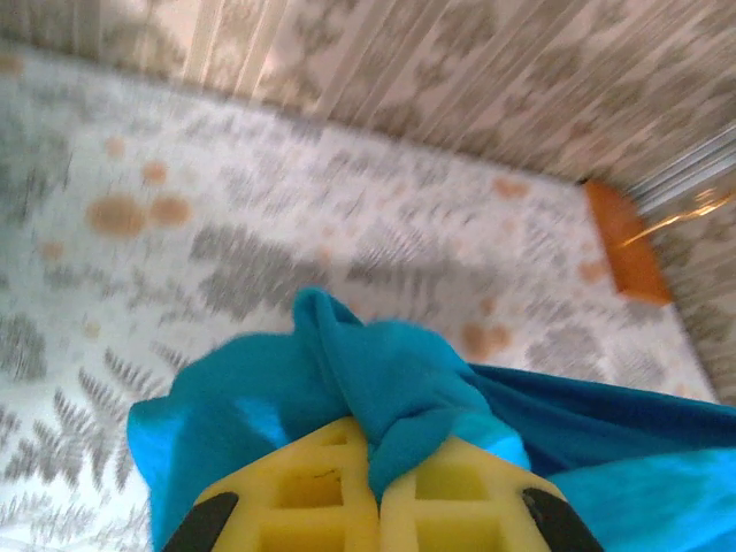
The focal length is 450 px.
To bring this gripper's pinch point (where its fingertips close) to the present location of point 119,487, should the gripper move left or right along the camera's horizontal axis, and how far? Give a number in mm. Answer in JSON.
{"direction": "left", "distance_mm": 163}

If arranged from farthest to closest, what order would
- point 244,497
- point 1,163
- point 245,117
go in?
point 245,117 > point 1,163 > point 244,497

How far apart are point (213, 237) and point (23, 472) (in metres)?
0.207

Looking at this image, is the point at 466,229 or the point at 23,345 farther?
the point at 466,229

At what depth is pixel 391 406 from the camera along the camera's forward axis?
86 millimetres

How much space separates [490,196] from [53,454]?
0.552 meters

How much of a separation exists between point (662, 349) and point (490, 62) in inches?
20.01

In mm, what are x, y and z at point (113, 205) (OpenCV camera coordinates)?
(-207, -57, 356)

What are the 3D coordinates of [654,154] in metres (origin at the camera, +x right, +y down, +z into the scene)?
(0.479, -0.206, 0.750)

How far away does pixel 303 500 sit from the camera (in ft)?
0.237

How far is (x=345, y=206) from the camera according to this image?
481 mm

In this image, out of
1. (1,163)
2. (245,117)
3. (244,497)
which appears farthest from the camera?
(245,117)

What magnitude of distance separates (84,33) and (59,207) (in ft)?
0.544

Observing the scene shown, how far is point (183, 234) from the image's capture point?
37.5cm

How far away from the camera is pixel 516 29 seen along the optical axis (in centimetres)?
46.5

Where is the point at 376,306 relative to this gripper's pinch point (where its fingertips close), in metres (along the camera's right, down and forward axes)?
(0.003, -0.005, 0.351)

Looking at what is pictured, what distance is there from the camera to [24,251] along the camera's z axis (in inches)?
12.25

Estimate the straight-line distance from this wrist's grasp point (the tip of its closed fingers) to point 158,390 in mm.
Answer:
274

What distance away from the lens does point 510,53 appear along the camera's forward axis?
494 millimetres

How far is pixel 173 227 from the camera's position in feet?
1.227

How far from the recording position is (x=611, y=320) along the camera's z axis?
0.646 meters

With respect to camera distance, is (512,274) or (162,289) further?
(512,274)

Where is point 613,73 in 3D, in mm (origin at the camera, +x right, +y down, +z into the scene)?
(301, -254, 552)

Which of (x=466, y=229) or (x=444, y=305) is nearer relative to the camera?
(x=444, y=305)

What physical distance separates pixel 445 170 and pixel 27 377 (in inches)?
19.35

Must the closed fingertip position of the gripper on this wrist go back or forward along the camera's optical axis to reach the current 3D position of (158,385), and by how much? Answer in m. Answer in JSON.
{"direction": "forward", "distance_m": 0.224}

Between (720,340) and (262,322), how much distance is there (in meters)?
0.771
